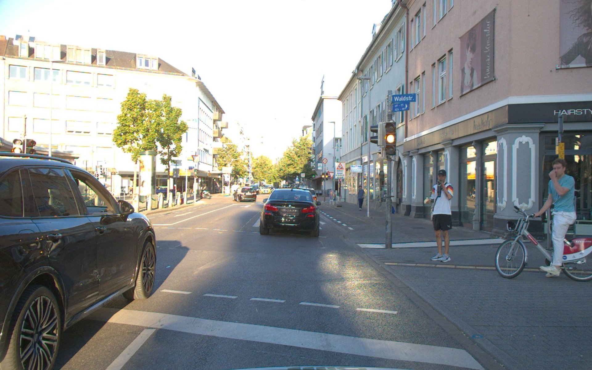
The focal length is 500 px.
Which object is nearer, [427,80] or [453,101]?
[453,101]

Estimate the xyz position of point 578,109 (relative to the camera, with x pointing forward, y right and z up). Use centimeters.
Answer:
(1389, 776, 191)

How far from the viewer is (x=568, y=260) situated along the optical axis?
26.7 feet

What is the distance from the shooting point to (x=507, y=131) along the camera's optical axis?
14.7 metres

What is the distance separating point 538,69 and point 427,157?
10396 millimetres

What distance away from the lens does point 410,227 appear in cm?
1907

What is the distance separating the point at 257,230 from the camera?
17.0 metres

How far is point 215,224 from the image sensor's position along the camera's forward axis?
18938 millimetres

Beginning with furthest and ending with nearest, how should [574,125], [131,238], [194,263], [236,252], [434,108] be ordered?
[434,108]
[574,125]
[236,252]
[194,263]
[131,238]

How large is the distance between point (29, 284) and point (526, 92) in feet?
46.2

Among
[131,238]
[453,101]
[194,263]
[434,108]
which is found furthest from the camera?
[434,108]

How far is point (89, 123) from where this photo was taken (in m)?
66.9

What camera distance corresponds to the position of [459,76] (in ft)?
61.6

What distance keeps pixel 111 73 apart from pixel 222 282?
6676 cm

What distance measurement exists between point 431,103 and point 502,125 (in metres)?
7.82

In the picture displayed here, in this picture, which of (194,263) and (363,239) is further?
(363,239)

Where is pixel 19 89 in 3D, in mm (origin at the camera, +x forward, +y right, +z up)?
(63077, -35627, 11155)

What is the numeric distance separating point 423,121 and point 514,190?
9648mm

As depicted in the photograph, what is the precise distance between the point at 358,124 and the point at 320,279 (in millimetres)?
37080

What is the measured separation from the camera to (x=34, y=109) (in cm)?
6381

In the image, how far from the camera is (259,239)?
1390cm

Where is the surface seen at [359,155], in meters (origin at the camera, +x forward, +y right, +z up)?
(43.16, 5.12, 2.21)

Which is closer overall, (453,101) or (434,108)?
(453,101)
